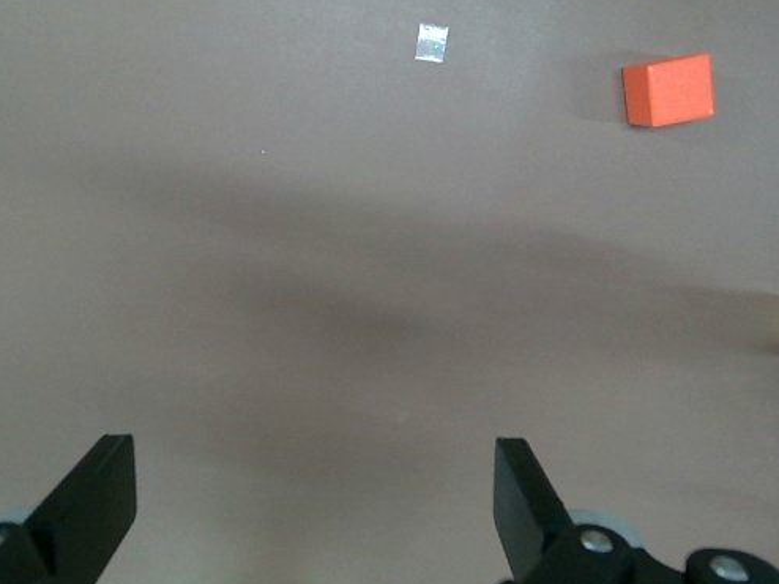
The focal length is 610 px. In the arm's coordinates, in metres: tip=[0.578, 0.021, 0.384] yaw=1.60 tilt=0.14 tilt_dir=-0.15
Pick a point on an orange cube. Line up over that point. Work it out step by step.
Orange cube: at (670, 90)
Where the gripper would land: (353, 190)
Offset right in the picture ≈ 0.253 m
Offset up in the picture ≈ 0.083 m
Picture right, in the arm's axes = (cos(yaw), sin(yaw)) = (cos(1.60), sin(1.60)) = (-0.029, 1.000)
Picture up, in the arm's axes = (-sin(yaw), cos(yaw)) = (-1.000, -0.029)
Move = offset right × picture right + offset up × picture up = 0.253 × (-0.029, 1.000) + 0.083 × (-1.000, -0.029) = (-0.090, 0.251) m
Goal = tip + move = (0.578, 0.021) + (-0.090, 0.251) = (0.488, 0.272) m
Length of the move = √((-0.090)² + 0.251²) = 0.267 m
Lined up already (within 0.02 m)? 0.267 ≥ 0.02, so no
